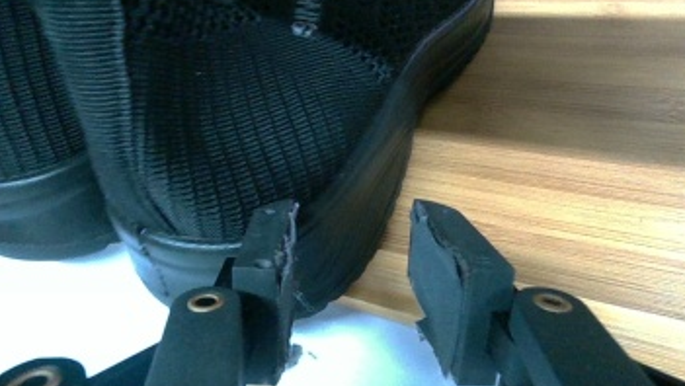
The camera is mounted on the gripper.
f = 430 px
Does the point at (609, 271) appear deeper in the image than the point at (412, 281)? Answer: yes
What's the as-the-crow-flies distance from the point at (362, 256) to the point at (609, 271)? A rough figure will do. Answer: 8 centimeters
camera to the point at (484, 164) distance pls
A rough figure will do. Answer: 17 centimeters
